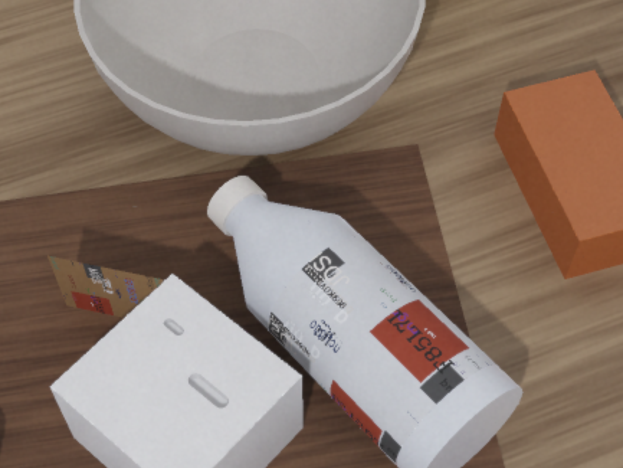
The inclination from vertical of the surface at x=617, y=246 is 0 deg.
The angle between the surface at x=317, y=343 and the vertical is 33 deg.
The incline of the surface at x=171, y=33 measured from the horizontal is 39 deg.
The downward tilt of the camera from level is 57 deg.
